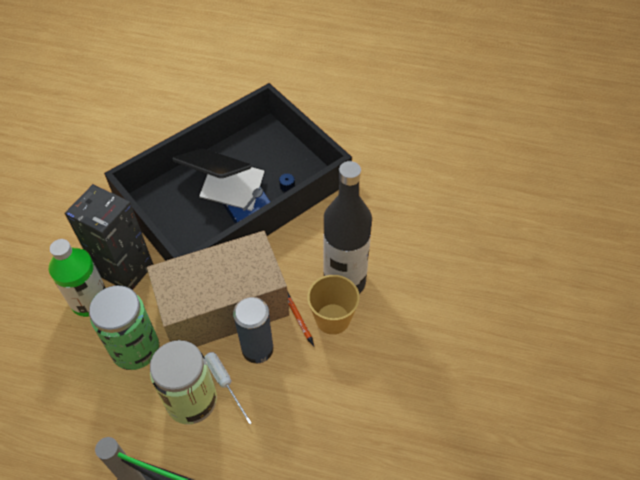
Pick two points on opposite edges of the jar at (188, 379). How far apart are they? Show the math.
Physical size ~ 7.6 cm
Endpoints: (159, 394), (208, 370)
Size in the image = sqrt((208 - 159)**2 + (394 - 370)**2) = 55 px
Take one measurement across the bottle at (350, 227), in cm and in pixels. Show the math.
Physical size ~ 7.3 cm
Endpoints: (323, 227), (371, 227)
Size in the image = 371 - 323 = 48 px
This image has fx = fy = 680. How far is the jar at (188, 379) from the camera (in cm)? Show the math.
Depth = focal length * physical size / size in the image = 680 * 7.6 / 55 = 94.0 cm
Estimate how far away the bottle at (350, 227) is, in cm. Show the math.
Depth = focal length * physical size / size in the image = 680 * 7.3 / 48 = 103.4 cm
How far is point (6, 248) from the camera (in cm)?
125.2
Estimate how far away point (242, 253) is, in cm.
112.4
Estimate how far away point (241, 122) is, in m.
1.40
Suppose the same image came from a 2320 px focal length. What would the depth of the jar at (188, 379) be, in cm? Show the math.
Depth = focal length * physical size / size in the image = 2320 * 7.6 / 55 = 320.6 cm
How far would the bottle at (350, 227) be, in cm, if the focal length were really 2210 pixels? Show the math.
Depth = focal length * physical size / size in the image = 2210 * 7.3 / 48 = 336.1 cm
